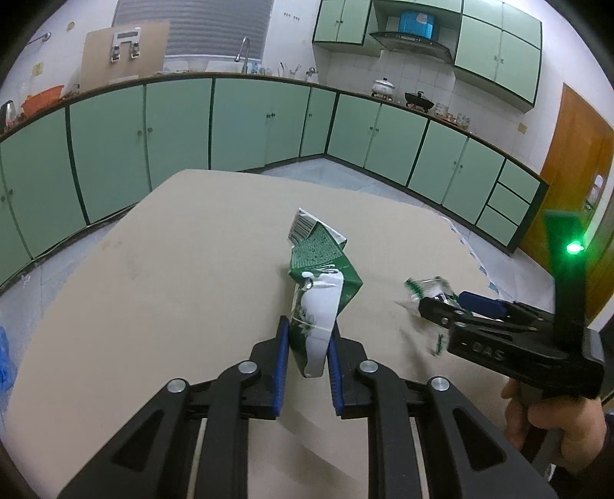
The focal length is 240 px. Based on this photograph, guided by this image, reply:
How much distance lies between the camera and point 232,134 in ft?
4.506

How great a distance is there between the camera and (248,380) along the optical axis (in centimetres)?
6.8

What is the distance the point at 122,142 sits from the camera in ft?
2.711

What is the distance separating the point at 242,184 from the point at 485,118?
2.518 metres

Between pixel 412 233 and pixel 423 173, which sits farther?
pixel 423 173

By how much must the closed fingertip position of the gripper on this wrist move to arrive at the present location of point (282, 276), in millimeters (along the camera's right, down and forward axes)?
(-24, -20, 100)

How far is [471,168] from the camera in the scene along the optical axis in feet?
4.845

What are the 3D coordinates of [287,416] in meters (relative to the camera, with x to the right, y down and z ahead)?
(-0.013, 0.104, 0.132)

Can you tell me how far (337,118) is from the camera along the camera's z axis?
2.038 meters

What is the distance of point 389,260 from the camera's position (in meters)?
0.281

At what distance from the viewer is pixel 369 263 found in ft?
0.889

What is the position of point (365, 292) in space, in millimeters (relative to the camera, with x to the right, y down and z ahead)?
(60, 32, 233)

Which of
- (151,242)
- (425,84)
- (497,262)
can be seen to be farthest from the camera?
(425,84)

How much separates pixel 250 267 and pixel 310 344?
0.150m

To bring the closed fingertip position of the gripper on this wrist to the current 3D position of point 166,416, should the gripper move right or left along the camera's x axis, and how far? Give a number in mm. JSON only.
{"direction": "left", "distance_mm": 39}

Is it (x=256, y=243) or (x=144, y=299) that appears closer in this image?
(x=144, y=299)

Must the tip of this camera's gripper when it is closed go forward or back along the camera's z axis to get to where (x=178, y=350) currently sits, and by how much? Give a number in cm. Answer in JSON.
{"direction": "forward", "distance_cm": 2.0}

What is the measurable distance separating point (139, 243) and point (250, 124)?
1545 millimetres

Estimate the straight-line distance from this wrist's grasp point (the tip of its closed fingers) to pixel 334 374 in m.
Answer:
0.056

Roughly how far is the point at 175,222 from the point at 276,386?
0.889 ft

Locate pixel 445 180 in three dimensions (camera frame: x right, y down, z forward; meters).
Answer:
(1.190, -0.694, 1.682)

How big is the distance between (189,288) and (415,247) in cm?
29.6

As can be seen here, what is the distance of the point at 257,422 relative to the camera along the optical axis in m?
0.125

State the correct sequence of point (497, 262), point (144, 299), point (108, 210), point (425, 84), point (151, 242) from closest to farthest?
1. point (144, 299)
2. point (151, 242)
3. point (108, 210)
4. point (497, 262)
5. point (425, 84)

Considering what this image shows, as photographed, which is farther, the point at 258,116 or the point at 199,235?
the point at 258,116

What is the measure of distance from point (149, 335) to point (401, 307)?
0.778ft

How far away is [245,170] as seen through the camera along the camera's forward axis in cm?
164.7
